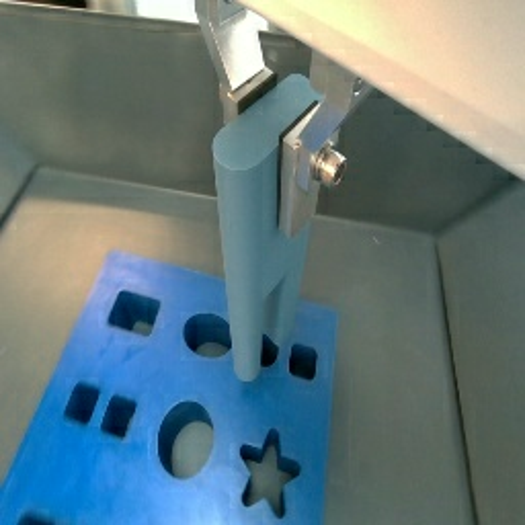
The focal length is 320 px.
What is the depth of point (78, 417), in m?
0.266
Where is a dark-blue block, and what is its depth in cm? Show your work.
Location: (134, 370)
Edge pixels: (47, 387), (330, 408)
Size in the image = sqrt((330 - 47)^2 + (408 - 387)^2) = 284 px
Actual size: about 23.0 cm
Depth = focal length * actual size / size in the image = 320 * 23.0 / 284 = 25.9 cm
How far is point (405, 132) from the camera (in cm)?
33.6
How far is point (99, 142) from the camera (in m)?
0.404
